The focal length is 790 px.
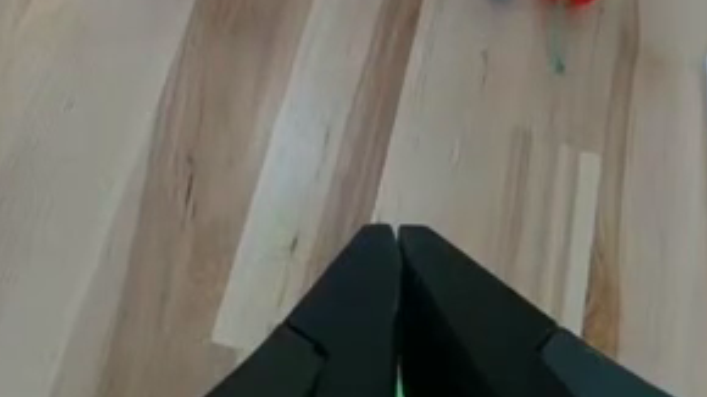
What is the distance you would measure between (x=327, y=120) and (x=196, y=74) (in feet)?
0.17

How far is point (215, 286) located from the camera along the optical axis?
0.27 metres

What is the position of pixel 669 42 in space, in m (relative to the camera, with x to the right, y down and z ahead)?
(0.140, -0.069, 0.347)

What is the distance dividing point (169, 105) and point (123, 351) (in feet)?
0.28

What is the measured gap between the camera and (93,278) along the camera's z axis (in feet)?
0.86

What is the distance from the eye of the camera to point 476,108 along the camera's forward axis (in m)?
0.31

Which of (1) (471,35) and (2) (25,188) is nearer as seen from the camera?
(2) (25,188)

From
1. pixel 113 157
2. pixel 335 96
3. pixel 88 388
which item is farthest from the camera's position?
pixel 335 96

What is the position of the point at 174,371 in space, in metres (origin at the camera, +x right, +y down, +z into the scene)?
(-0.058, 0.056, 0.261)

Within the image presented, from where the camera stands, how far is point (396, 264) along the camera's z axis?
0.304 ft

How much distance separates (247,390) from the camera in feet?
0.21

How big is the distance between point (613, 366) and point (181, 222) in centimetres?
22.0

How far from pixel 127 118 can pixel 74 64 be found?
2.8 cm

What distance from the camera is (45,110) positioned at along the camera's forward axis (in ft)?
0.89

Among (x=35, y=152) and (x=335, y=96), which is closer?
(x=35, y=152)

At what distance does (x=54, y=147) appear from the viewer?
27.0 centimetres

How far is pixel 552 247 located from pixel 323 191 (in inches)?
3.58

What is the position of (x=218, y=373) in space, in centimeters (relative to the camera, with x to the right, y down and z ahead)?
(-4.5, 5.7, 26.4)

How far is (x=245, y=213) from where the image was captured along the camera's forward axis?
0.28 metres

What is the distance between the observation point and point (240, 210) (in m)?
0.28

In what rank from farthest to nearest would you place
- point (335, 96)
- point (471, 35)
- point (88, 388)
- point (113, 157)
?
point (471, 35)
point (335, 96)
point (113, 157)
point (88, 388)

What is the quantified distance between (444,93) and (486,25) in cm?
3.9

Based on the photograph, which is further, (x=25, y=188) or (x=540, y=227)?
(x=540, y=227)
